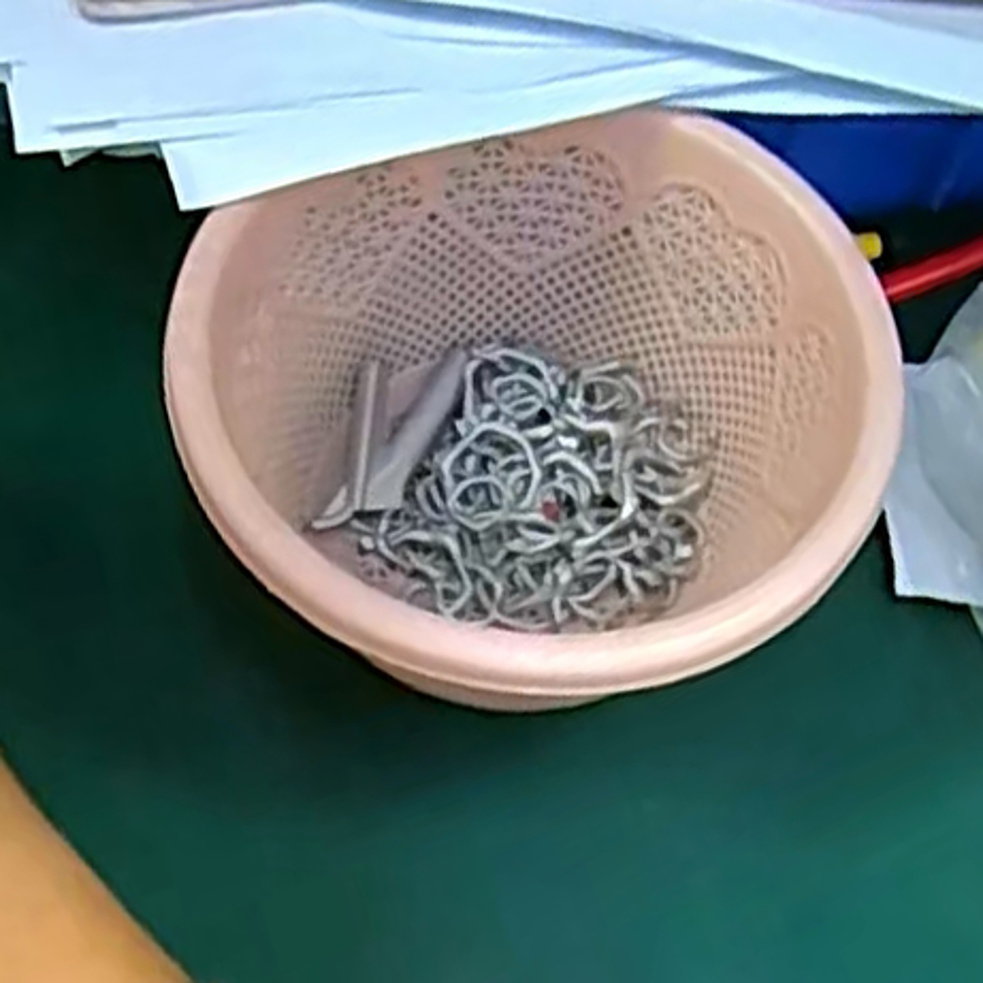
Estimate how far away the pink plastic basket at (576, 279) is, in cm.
32.1
